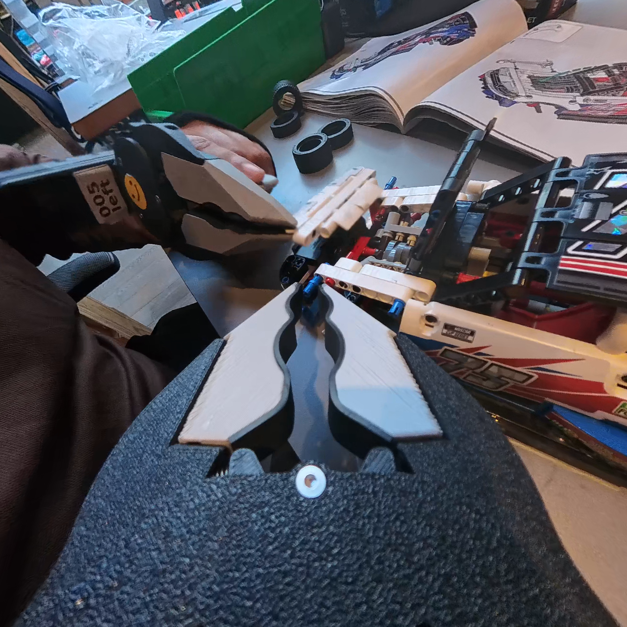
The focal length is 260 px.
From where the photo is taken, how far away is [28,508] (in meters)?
0.146

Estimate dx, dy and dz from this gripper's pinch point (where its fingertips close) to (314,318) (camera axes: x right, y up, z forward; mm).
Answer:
(1, -17, 32)

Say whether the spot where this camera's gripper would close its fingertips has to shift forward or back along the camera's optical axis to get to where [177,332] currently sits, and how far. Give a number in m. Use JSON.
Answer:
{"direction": "forward", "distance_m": 0.230}

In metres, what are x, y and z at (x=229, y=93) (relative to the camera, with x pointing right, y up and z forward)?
(-0.125, 0.328, 0.393)

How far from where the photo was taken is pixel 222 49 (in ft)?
1.173

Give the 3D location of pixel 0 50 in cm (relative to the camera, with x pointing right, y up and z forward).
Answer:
(-337.7, 283.5, 283.6)

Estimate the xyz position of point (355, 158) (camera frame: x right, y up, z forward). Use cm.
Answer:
(4.6, 17.0, 28.9)

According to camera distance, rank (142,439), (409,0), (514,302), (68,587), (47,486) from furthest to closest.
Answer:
(409,0) → (47,486) → (514,302) → (142,439) → (68,587)

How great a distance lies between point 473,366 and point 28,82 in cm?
359.3

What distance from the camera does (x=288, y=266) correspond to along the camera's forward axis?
179mm

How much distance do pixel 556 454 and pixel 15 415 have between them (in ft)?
0.924

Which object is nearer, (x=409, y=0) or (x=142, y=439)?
(x=142, y=439)

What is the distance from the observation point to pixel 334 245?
0.574 feet

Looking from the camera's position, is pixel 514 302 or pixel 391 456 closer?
pixel 391 456

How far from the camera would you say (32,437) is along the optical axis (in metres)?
0.155

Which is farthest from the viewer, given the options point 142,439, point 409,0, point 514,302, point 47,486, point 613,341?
point 409,0

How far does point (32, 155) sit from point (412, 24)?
55.3cm

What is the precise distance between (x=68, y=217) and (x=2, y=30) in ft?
19.418

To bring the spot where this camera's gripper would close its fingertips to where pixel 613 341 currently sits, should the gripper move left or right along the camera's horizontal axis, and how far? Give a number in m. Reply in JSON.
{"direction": "right", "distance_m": 0.099}

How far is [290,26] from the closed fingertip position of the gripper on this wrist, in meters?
0.494

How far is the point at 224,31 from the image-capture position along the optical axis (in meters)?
0.508

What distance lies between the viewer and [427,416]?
6.9cm

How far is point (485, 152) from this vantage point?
23.0cm

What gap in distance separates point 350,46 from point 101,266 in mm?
574

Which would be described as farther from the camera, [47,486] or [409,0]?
[409,0]

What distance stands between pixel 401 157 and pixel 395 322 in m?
0.197

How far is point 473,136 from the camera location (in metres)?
0.107
